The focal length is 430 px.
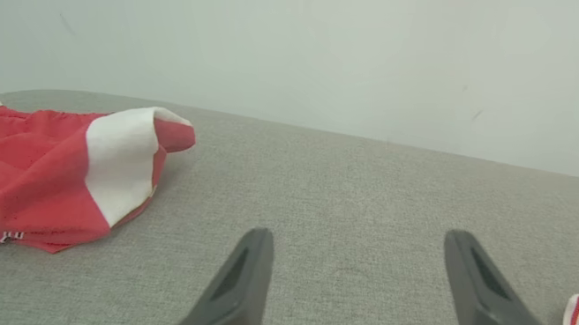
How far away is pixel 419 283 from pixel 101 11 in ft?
1.855

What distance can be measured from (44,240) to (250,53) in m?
0.437

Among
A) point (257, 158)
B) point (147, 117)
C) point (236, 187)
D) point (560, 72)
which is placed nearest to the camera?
point (147, 117)

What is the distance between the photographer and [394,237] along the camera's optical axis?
28.3 centimetres

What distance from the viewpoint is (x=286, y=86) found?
637 millimetres

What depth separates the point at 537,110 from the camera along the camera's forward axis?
0.614 m

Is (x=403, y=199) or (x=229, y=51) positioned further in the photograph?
(x=229, y=51)

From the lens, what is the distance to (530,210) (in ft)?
1.139

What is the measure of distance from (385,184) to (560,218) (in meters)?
0.158

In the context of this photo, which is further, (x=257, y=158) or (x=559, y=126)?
(x=559, y=126)

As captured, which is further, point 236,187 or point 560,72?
point 560,72

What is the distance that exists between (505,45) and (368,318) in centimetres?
51.5

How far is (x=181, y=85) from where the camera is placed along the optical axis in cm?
65.0

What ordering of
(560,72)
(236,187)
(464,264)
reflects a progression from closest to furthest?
(464,264) → (236,187) → (560,72)

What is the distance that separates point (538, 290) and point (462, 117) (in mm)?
421

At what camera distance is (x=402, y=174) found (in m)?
0.377

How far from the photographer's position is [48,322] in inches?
8.02

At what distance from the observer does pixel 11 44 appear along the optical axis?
65.0cm

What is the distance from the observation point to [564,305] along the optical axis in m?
0.240

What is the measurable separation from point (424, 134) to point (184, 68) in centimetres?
36.1

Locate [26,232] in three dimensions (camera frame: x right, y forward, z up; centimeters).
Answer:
(-13.4, 22.9, -3.6)

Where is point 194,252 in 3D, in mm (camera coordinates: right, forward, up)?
(-55, 253, -53)

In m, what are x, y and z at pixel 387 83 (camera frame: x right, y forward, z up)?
(0.143, 0.622, 0.114)
